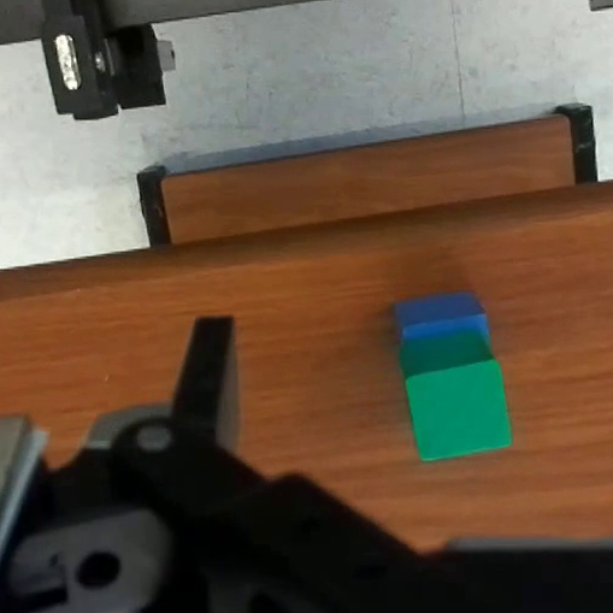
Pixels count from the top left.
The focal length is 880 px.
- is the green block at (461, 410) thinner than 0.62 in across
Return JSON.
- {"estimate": false}
